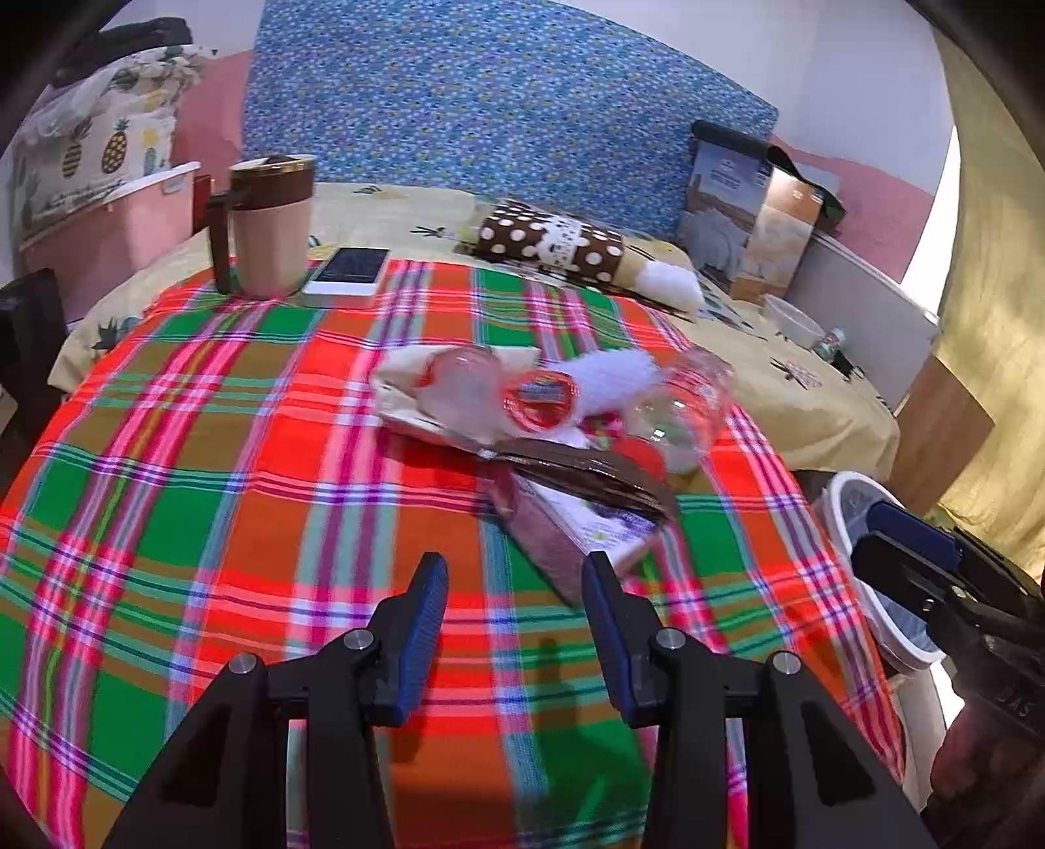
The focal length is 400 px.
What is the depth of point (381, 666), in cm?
7.1
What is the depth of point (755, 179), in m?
0.837
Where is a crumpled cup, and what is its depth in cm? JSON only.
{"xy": [463, 386], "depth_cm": 19.5}
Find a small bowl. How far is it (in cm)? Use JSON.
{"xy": [793, 324], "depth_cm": 94.1}
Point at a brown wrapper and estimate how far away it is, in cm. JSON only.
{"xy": [588, 467], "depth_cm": 17.1}
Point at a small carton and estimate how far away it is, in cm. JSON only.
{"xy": [575, 529], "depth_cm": 15.8}
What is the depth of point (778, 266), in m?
1.043
